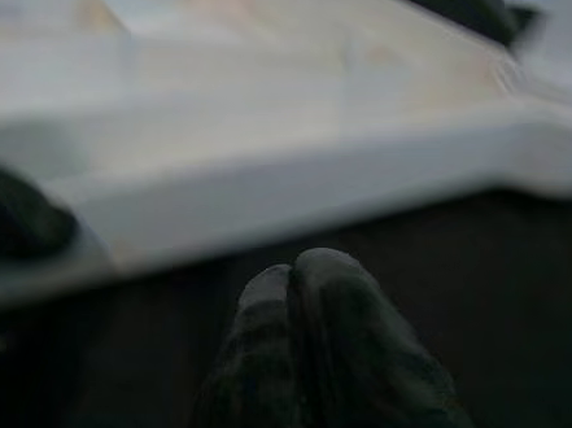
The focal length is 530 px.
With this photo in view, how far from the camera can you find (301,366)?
0.07 m

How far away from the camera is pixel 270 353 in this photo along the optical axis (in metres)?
0.07

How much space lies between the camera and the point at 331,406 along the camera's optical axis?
6.1cm

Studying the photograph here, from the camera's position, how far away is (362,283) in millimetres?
78

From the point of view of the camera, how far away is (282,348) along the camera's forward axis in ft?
0.22

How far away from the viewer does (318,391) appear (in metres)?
0.06

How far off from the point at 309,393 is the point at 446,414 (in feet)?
0.05

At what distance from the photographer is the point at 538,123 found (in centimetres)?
20.7

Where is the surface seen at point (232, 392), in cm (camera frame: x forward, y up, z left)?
(6.1, -2.1, 0.6)

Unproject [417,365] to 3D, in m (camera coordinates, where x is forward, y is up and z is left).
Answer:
(0.064, -0.018, -0.016)

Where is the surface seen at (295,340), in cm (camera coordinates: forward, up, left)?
(6.9, -1.7, -0.1)

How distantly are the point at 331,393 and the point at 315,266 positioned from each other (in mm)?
35

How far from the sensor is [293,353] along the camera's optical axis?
6.7 centimetres

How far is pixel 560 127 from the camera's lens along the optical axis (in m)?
0.21
